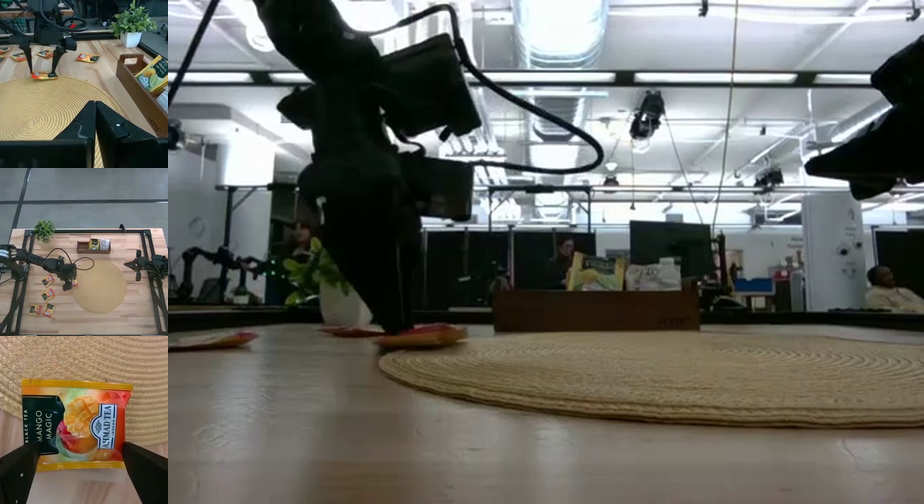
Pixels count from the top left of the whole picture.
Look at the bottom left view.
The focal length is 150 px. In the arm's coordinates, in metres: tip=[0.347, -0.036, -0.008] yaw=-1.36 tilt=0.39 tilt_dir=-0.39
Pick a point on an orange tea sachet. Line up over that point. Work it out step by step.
Orange tea sachet: pixel (75, 430)
Going straight down, the gripper lands at: (81, 447)
Error right in the picture ≈ -0.005 m
Error up in the picture ≈ 0.012 m
Picture right, in the arm's axes = (cos(yaw), sin(yaw)) = (cos(-1.36), sin(-1.36)) = (0.209, -0.978)
Picture up, in the arm's axes = (-sin(yaw), cos(yaw)) = (0.978, 0.209)
Move = error right × picture right + error up × picture up = -0.005 × (0.209, -0.978) + 0.012 × (0.978, 0.209) = (0.011, 0.007) m
Goal = tip + move = (0.347, -0.036) + (0.011, 0.007) = (0.358, -0.029) m
Length of the move = √(0.011² + 0.007²) = 0.013 m
Lined up before the move (within 0.02 m)? 0.013 < 0.02, so yes
